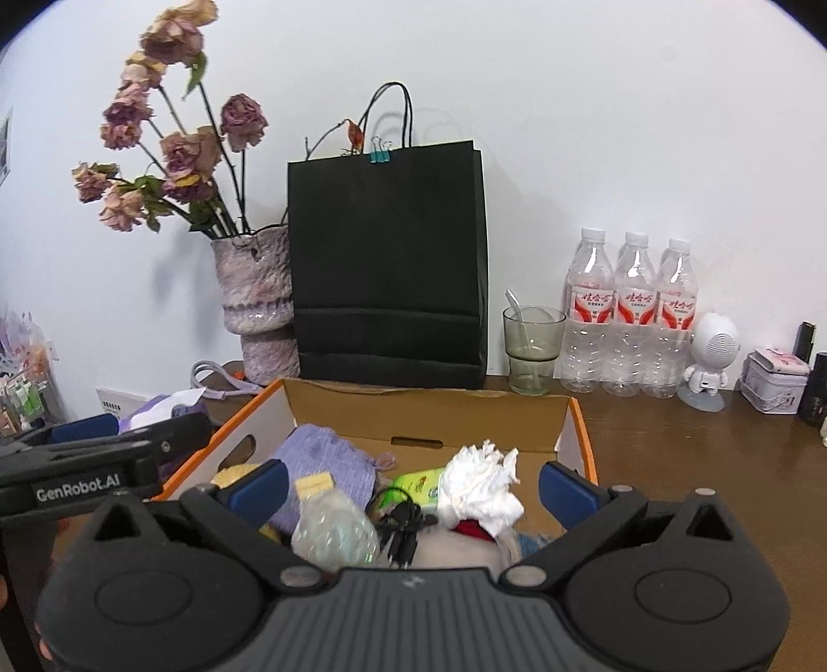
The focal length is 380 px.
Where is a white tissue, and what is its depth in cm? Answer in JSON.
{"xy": [475, 484], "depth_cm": 25.2}
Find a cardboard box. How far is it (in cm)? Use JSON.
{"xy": [420, 425], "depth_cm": 41.9}
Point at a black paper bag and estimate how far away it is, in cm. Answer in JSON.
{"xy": [388, 248], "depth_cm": 44.8}
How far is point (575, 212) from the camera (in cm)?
46.2
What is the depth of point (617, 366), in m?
0.49
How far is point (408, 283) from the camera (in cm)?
45.6
